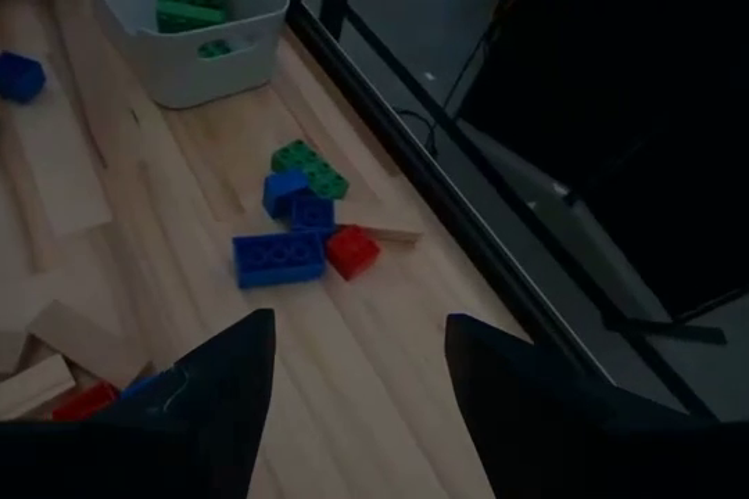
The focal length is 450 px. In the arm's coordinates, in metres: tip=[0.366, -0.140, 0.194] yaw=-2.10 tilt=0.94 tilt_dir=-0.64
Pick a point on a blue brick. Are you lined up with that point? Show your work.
Blue brick: at (280, 258)
Where the gripper would land if it went straight down: (287, 458)
Error right in the image: about -0.014 m
Error up in the image: about 0.132 m
Image right, in the arm's axes = (cos(yaw), sin(yaw)) = (cos(-2.10), sin(-2.10)) = (-0.505, -0.863)
Image up, in the arm's axes = (-sin(yaw), cos(yaw)) = (0.863, -0.505)
Move = error right * image right + error up * image up = -0.014 * (-0.505, -0.863) + 0.132 * (0.863, -0.505) = (0.121, -0.055) m
Goal = tip + move = (0.366, -0.140) + (0.121, -0.055) = (0.487, -0.195) m
Length of the move = sqrt(0.121^2 + (-0.055)^2) = 0.133 m
Lined up (within 0.02 m)? 0.133 >= 0.02, so no
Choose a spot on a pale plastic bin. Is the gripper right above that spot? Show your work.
Pale plastic bin: at (187, 81)
Where the gripper would land if it went straight down: (287, 458)
Error right in the image: about -0.106 m
Error up in the image: about 0.292 m
Image right, in the arm's axes = (cos(yaw), sin(yaw)) = (cos(-2.10), sin(-2.10)) = (-0.505, -0.863)
Image up, in the arm's axes = (-sin(yaw), cos(yaw)) = (0.863, -0.505)
Move = error right * image right + error up * image up = -0.106 * (-0.505, -0.863) + 0.292 * (0.863, -0.505) = (0.306, -0.056) m
Goal = tip + move = (0.366, -0.140) + (0.306, -0.056) = (0.672, -0.196) m
Length of the move = sqrt(0.306^2 + (-0.056)^2) = 0.311 m
Lined up (within 0.02 m)? 0.311 >= 0.02, so no
